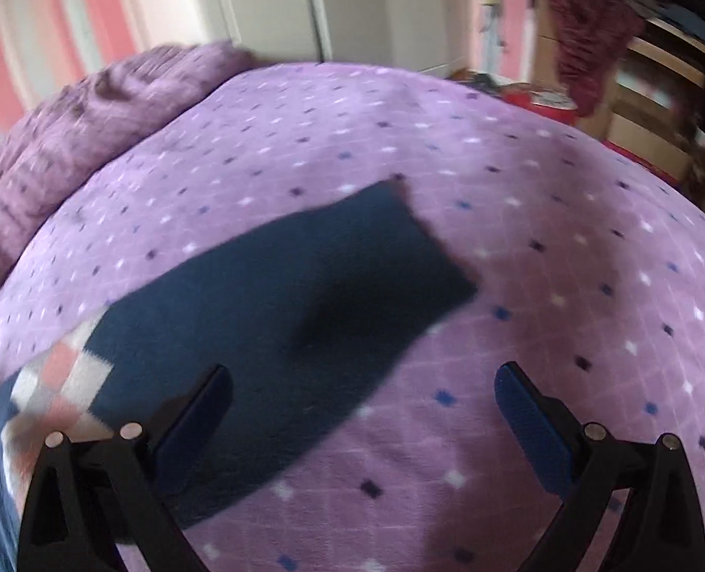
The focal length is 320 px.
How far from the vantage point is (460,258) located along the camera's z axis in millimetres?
167

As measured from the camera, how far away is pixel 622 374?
0.113 m

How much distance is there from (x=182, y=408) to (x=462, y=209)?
0.587 feet

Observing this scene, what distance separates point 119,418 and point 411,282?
0.580 ft

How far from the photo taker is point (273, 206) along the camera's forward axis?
0.211 m

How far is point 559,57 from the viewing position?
790 mm

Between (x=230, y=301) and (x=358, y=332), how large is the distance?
0.234ft

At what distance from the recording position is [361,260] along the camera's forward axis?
17.3cm

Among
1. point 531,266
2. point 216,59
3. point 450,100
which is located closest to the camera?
point 531,266

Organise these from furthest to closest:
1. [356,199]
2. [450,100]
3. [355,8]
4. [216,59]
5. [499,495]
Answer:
1. [355,8]
2. [216,59]
3. [450,100]
4. [356,199]
5. [499,495]

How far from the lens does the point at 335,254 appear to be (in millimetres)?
176

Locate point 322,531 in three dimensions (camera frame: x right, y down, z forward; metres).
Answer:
(-0.013, 0.100, 0.102)

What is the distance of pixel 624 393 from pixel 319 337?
0.156 metres

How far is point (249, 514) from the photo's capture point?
0.354 feet

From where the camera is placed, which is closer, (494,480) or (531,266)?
(494,480)

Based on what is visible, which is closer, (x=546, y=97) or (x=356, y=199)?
(x=356, y=199)

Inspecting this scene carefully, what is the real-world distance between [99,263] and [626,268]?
39.3 centimetres

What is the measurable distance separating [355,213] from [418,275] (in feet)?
0.190

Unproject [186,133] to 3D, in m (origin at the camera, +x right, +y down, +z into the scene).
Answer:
(-0.223, -0.199, 0.350)

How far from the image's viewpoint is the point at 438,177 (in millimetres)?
204

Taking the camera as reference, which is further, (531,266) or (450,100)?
(450,100)

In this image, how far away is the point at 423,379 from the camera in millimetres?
135

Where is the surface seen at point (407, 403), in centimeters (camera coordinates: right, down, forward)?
(2.3, 5.1, 13.0)
